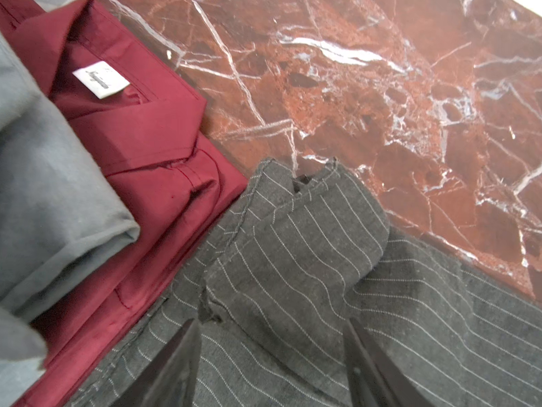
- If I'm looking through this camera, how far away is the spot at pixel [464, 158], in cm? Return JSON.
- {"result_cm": 20.2}
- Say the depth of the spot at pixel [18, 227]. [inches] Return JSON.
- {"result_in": 4.3}
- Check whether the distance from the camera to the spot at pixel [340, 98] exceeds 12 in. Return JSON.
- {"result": false}
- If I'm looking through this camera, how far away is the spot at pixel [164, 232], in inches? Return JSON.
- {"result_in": 5.8}
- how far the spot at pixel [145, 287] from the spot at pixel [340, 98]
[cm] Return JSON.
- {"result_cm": 20.8}
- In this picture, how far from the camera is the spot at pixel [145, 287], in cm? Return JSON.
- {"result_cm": 14.2}
